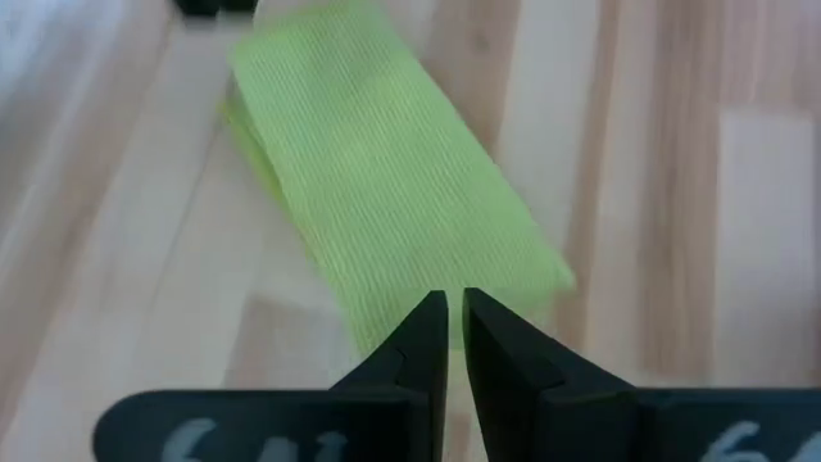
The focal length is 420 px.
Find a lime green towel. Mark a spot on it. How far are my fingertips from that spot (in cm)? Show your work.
Where the fingertips would meet: pixel (452, 307), depth ≈ 11.0 cm
Lime green towel: pixel (366, 154), depth ≈ 17.5 cm
Forward = object depth - fingertip depth = 17.5 - 11.0 = 6.5 cm
Right of the fingertips ≈ -3.0 cm
Down from the fingertips ≈ -5.3 cm
Distance = √(forward² + right² + down²) = √(6.5² + (-3.0)² + (-5.3)²) = 8.9 cm
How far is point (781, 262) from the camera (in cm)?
15.2
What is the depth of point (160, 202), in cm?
19.0
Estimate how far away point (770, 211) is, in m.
0.158
